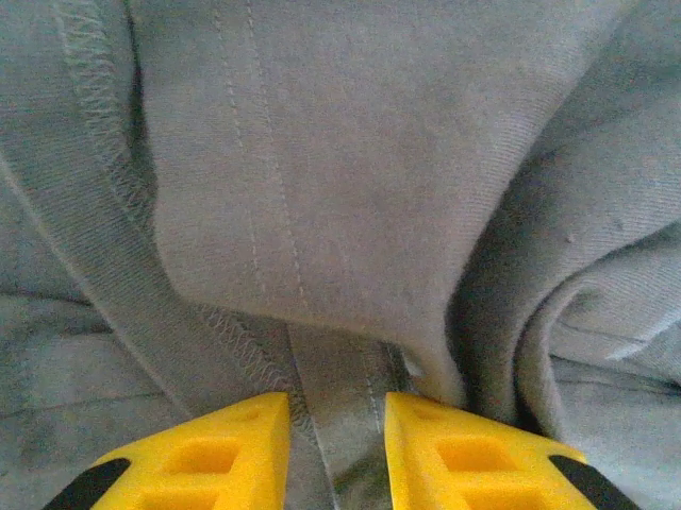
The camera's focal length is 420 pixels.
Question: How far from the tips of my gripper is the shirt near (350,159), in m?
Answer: The gap is 0.056 metres.

